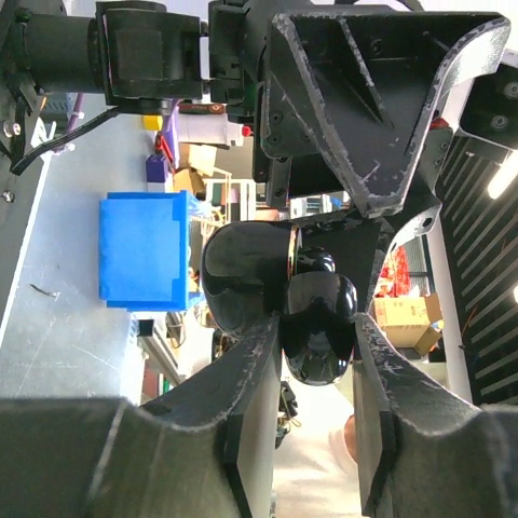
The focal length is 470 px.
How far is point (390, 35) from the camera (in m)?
0.175
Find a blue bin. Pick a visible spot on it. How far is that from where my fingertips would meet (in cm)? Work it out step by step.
Where the fingertips would meet: pixel (314, 322), depth ~ 14.9 cm
Blue bin: pixel (142, 216), depth ~ 59.1 cm
Ahead = object depth - fingertip depth = 59.1 - 14.9 = 44.2 cm
Right of the fingertips ~ -22.6 cm
Down from the fingertips ~ -7.9 cm
Total distance = sqrt(ahead**2 + right**2 + down**2) = sqrt(44.2**2 + (-22.6)**2 + (-7.9)**2) = 50.3 cm
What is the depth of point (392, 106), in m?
0.156
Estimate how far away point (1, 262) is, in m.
0.371
